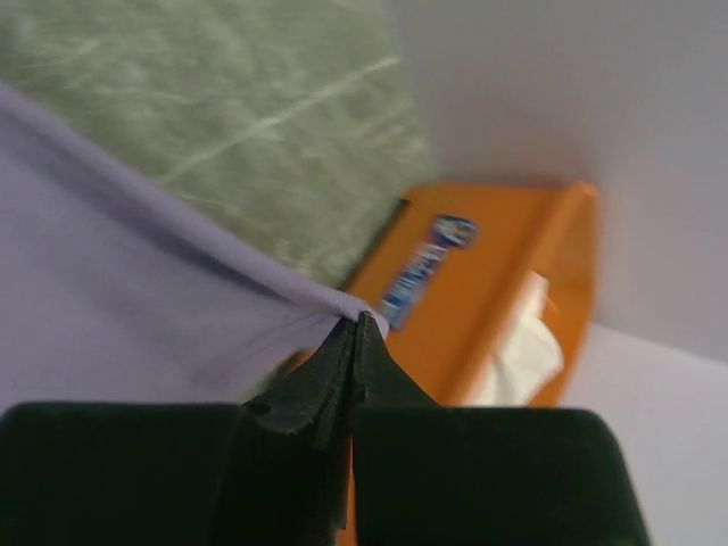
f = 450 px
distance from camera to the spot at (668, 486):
43.5 cm.
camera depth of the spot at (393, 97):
41.6 cm.
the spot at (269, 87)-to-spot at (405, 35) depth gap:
7.4 cm.
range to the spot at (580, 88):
34.0 cm.
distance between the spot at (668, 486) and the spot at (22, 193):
56.9 cm.
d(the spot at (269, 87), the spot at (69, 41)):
12.2 cm.
